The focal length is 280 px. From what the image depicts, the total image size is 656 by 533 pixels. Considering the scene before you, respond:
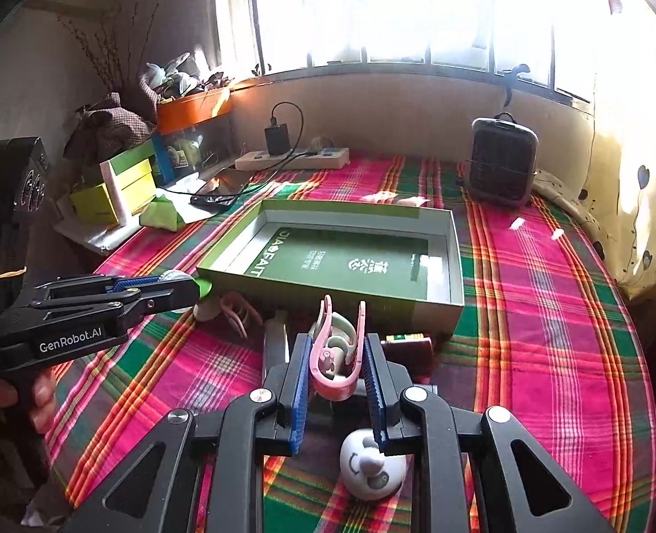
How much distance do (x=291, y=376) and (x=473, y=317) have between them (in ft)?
0.622

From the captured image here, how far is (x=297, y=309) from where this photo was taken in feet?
0.771

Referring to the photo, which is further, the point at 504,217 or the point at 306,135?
the point at 306,135

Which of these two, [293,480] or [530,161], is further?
[530,161]

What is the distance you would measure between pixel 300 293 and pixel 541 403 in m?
0.214

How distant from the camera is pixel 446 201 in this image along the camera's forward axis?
0.387m

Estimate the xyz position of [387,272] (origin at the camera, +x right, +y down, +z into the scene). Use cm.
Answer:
(5.9, 0.5, 26.9)

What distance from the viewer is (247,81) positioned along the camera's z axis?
610 millimetres

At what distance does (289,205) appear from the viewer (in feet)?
1.139

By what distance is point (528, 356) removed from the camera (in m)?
0.173

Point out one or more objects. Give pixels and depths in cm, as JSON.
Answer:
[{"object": "pink clip", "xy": [336, 367], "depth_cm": 10.9}, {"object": "white egg-shaped toy", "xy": [372, 470], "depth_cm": 11.5}]

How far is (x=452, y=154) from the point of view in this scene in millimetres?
528

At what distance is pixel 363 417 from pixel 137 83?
81.9 centimetres

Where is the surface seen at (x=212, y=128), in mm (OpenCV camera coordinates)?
(-312, -374, 629)

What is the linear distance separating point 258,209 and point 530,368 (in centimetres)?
34.7

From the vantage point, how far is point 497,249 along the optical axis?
0.283 metres

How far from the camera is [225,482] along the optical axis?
1.63 inches

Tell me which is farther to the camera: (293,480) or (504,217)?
(504,217)
